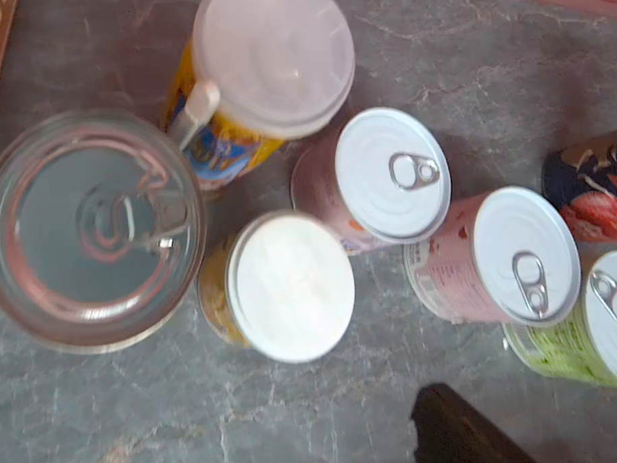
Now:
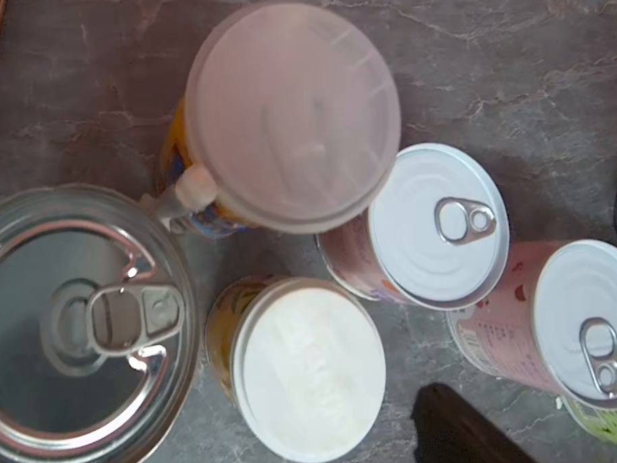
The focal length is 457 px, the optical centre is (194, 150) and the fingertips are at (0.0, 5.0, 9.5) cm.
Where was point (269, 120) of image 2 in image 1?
[256, 51]
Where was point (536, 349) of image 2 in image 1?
[478, 277]
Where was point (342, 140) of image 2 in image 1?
[312, 67]
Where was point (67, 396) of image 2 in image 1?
[96, 275]
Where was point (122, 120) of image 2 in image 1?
[122, 100]
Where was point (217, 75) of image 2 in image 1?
[217, 15]
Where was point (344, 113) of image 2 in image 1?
[313, 48]
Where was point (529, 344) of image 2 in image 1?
[472, 275]
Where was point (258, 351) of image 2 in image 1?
[248, 265]
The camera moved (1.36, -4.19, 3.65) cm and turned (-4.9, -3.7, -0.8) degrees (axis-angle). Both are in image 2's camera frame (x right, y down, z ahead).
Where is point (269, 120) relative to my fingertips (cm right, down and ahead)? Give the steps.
Match in image 1: (256, 51)
Lens distortion: small
With the camera's turn undone = (256, 51) rotated by (4.9, 3.7, 0.8) degrees = (290, 9)
Shift in y = 9 - 120 = -111 px
Pixels from centre = 9 - 150 = -141 px
Depth = (focal length × move down - pixels from centre × move ahead) / shift = (457 × (-4.19) - (-141) × 3.65) / (-111) = (-1914.83 - (-514.65)) / (-111) = -1400.18 / (-111) = 12.6 cm
Right of the camera = (x - centre x) × depth / focal length = (269 - 194) × 12.6 / 457 = 2.1 cm
Down from the camera = (y - centre y) × depth / focal length = (120 - 150) × 12.6 / 457 = -0.8 cm
Offset = (right, down, depth) - fingertips = (2.1, -0.8, 12.6) - (0.0, 5.0, 9.5) = (2.1, -5.8, 3.1) cm
If I closed now, would that point be between the fingertips? no
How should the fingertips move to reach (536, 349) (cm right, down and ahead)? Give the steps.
Match in image 1: (478, 277)
Lens distortion: small
With the camera's turn undone = (478, 277) rotated by (4.9, 3.7, 0.8) degrees = (513, 245)
Shift in y = 245 - 349 = -104 px
Pixels from centre = 245 - 150 = 95 px
Depth = (focal length × move down - pixels from centre × move ahead) / shift = (457 × (-4.19) - 95 × 3.65) / (-104) = (-1914.83 - 346.75) / (-104) = -2261.58 / (-104) = 21.7 cm
Right of the camera ≈ 16.3 cm
Down from the camera ≈ 8.9 cm
Offset = (right, down, depth) - fingertips = (16.3, 8.9, 21.7) - (0.0, 5.0, 9.5) = (16.3, 3.9, 12.2) cm
If I closed now, would that point be between the fingertips? no
